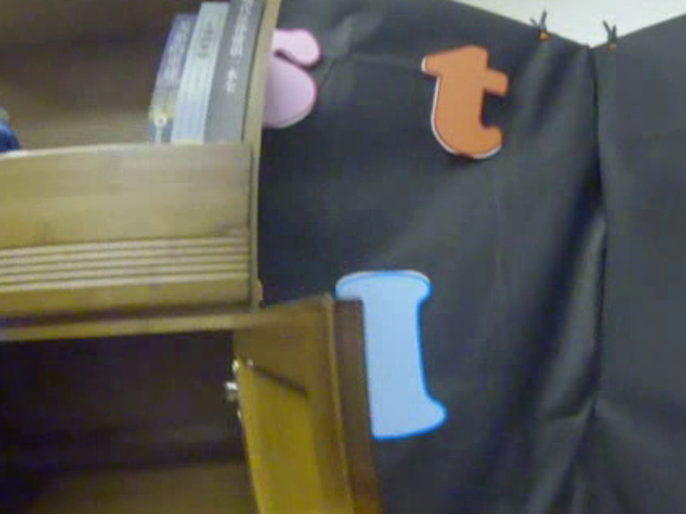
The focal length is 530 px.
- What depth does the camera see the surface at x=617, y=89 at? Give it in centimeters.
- 97.7 centimeters
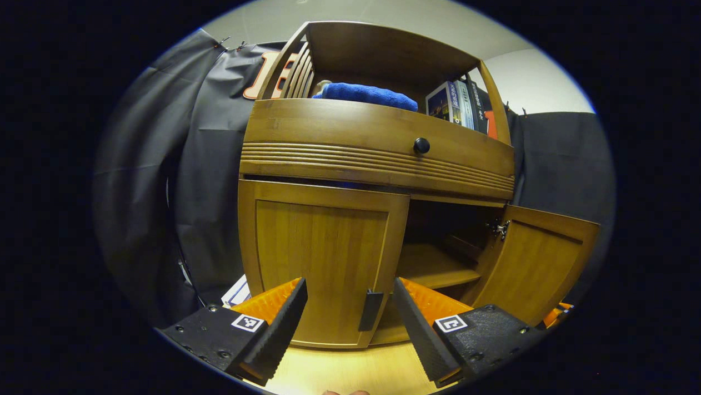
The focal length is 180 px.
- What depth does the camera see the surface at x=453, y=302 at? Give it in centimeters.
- 8.5 centimeters
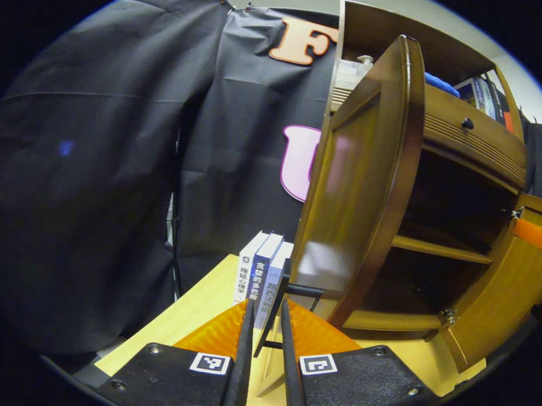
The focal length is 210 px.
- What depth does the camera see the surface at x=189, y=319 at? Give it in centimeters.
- 42.6 centimeters
